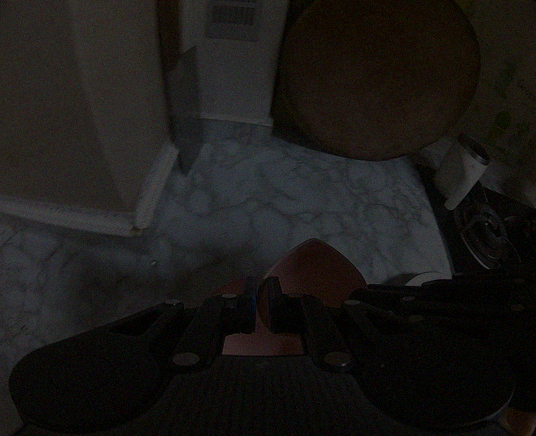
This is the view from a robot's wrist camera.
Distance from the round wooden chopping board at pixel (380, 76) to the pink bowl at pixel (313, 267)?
approx. 0.344 m

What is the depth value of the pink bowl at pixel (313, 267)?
approx. 0.167 m

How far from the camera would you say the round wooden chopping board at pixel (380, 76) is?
approx. 0.340 m

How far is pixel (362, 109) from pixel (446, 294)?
approx. 0.365 m

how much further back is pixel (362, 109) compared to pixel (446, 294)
approx. 0.276 m

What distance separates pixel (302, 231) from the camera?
approx. 0.376 m

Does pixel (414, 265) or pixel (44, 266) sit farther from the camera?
pixel (414, 265)

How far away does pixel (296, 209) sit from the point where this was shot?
approx. 0.400 m

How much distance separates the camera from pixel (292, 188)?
approx. 0.425 m

